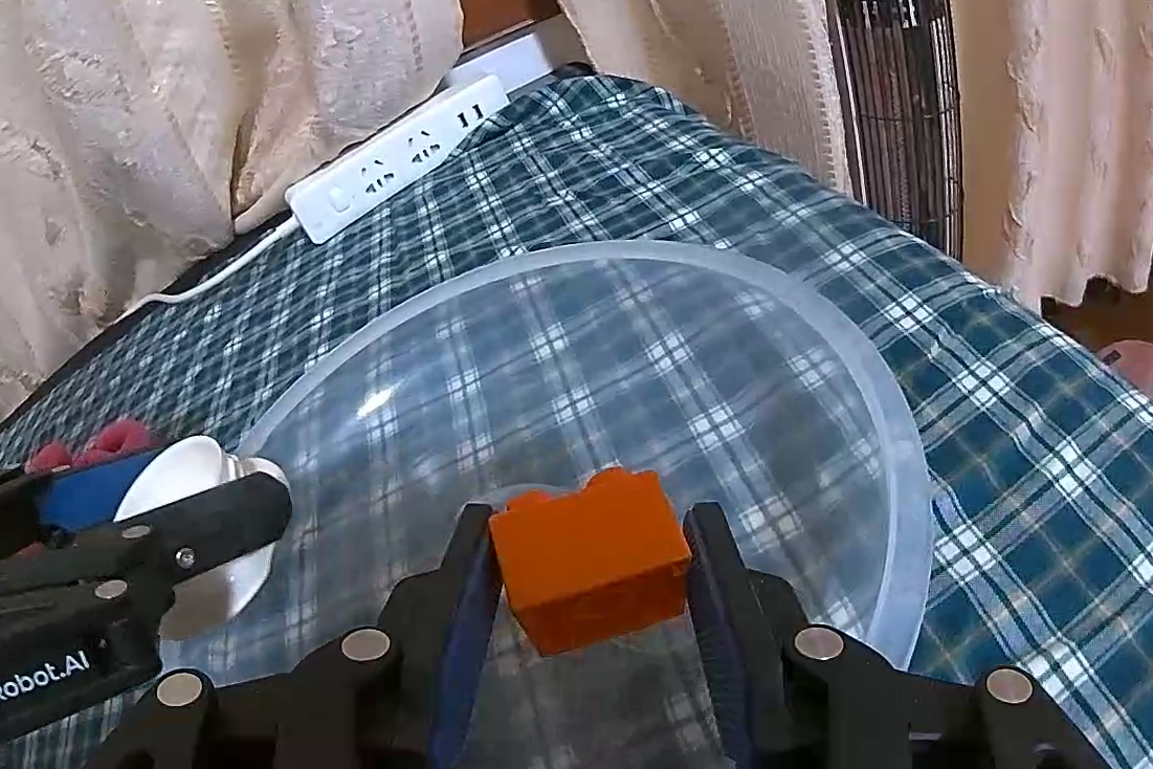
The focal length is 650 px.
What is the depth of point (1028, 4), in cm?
51.2
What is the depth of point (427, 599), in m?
0.09
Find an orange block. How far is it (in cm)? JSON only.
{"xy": [596, 565], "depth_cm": 10.3}
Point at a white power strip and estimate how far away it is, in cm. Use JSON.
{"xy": [416, 144], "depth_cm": 45.3}
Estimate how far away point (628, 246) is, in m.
0.22
